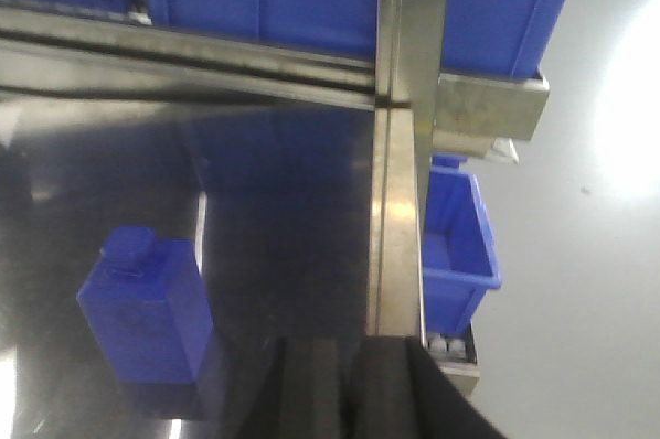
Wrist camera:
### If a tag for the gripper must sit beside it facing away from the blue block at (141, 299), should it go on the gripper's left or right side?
right

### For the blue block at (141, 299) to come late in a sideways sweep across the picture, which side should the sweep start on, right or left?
right

